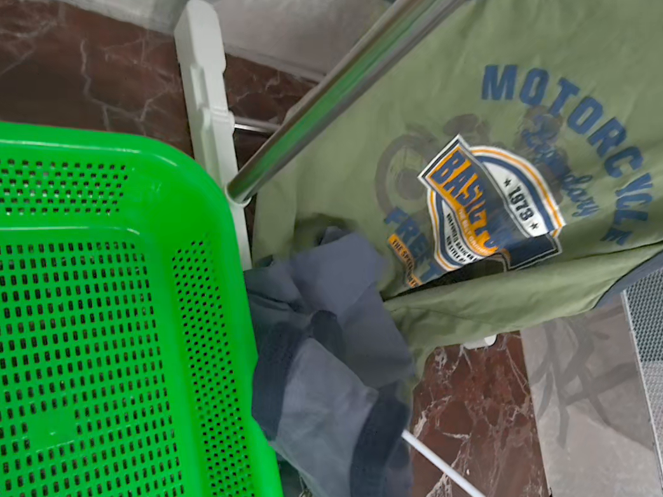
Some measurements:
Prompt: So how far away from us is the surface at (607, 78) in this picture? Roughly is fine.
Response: 325 millimeters

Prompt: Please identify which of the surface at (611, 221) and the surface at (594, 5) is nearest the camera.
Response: The surface at (594, 5)

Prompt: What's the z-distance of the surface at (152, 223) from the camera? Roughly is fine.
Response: 409 millimeters

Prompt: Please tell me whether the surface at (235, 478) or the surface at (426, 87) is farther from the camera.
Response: The surface at (426, 87)

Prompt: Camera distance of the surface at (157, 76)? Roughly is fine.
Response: 478 millimeters

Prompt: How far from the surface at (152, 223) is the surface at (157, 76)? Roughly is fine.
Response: 158 millimeters

